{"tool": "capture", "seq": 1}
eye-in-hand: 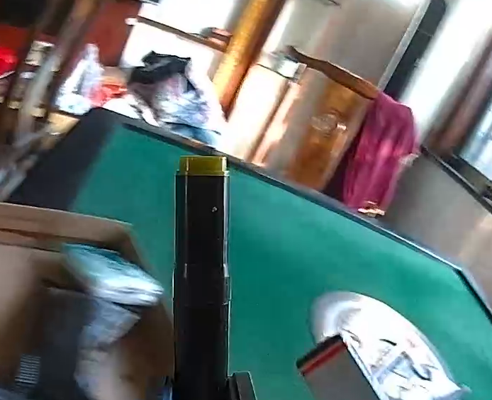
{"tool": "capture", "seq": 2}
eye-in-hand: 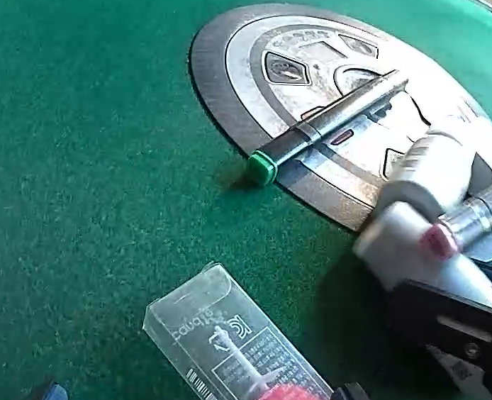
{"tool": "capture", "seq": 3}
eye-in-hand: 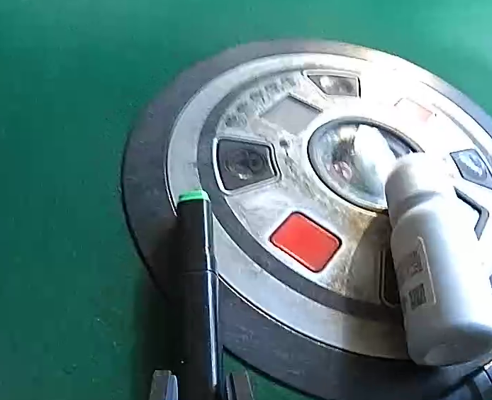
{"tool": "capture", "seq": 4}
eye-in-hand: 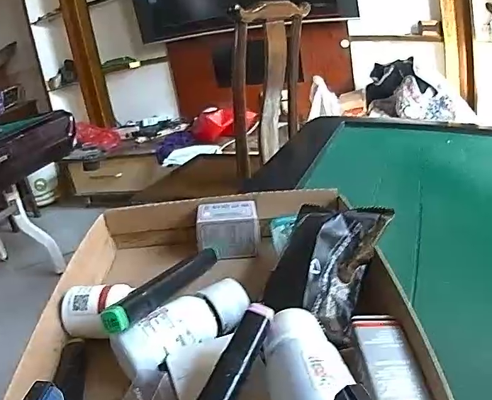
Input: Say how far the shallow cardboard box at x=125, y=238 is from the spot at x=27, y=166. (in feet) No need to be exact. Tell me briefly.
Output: Just about 5 feet.
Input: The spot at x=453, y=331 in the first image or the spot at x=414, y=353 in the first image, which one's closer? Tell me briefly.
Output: The spot at x=414, y=353 in the first image, I think.
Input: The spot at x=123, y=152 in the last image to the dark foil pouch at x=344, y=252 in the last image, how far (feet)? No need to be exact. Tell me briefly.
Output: It's about 8 feet.
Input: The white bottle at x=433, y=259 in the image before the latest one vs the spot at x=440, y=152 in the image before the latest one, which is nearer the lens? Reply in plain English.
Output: Going with the white bottle at x=433, y=259 in the image before the latest one.
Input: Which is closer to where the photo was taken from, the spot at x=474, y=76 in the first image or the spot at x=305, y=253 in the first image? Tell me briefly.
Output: Going with the spot at x=305, y=253 in the first image.
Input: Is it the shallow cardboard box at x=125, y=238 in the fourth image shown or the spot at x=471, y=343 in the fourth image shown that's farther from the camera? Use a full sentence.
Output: I'd go with the shallow cardboard box at x=125, y=238 in the fourth image shown.
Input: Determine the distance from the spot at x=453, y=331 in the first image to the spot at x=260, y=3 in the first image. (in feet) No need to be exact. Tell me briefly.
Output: 6 feet or so.
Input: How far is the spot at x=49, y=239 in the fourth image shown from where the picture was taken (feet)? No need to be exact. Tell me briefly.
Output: About 6 feet.
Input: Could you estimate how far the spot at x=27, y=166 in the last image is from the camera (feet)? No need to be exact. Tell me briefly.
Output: I'd estimate 5 feet.
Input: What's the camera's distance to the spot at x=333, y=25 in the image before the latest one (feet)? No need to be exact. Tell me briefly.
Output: I'd estimate 1 foot.
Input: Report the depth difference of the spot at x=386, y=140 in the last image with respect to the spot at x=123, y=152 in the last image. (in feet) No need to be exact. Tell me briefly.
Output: -6 feet.
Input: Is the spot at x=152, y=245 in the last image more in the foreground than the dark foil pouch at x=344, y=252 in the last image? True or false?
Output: False
